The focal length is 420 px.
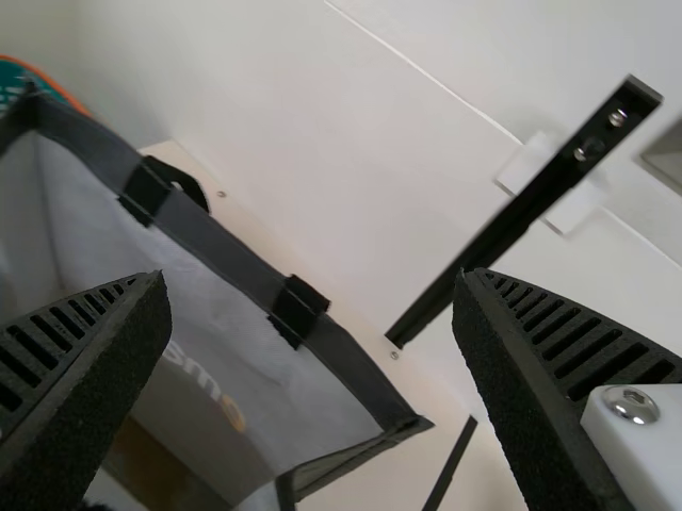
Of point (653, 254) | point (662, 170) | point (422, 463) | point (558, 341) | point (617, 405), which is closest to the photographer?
point (617, 405)

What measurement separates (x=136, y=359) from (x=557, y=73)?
50.5 cm

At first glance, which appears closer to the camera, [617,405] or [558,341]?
[617,405]

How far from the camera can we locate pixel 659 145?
1.653 ft

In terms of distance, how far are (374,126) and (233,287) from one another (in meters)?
0.391

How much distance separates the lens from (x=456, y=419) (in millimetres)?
687

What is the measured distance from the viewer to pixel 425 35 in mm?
501

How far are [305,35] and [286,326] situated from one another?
46.9cm

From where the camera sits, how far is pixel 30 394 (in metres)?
0.068

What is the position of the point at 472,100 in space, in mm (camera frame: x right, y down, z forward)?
(158, -186, 503)

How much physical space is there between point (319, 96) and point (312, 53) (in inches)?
2.20

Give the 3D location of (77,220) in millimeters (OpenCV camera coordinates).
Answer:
(-176, -23, 277)

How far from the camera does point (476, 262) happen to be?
0.564 meters

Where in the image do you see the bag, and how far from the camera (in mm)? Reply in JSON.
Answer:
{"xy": [245, 267], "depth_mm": 231}

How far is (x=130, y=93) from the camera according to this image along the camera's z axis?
0.849m

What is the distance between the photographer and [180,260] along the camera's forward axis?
0.815ft

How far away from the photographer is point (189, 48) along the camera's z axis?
0.694 m
